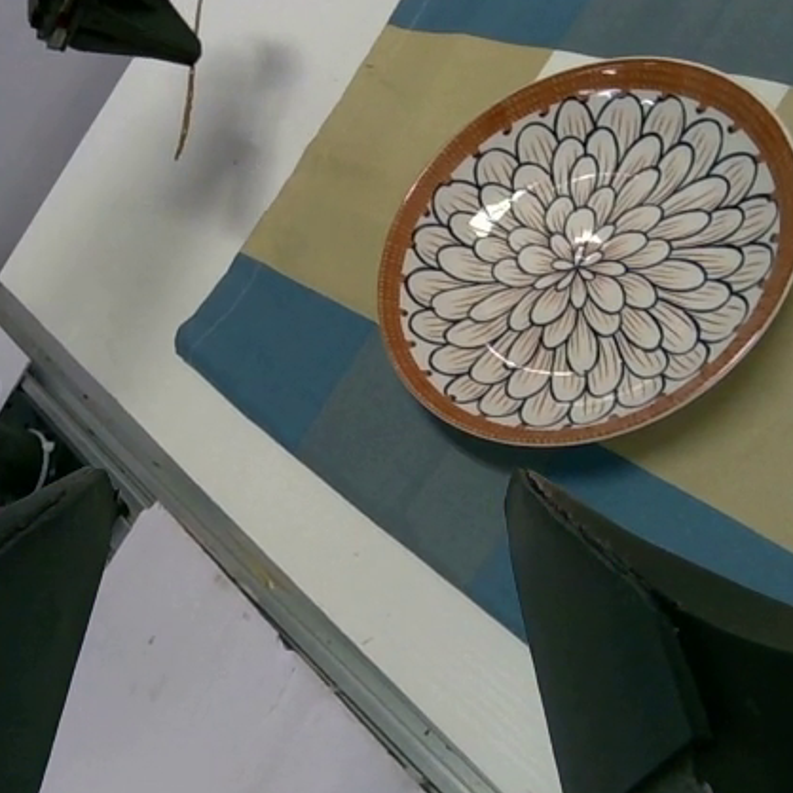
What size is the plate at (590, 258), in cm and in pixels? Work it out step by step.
Actual span ≈ 20.1 cm
Edge pixels: (404, 378), (781, 127)
Span in pixels = √((781 − 404)² + (378 − 127)²) = 453 px
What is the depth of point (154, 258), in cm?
61.2
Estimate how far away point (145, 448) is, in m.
0.541
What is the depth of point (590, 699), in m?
0.103
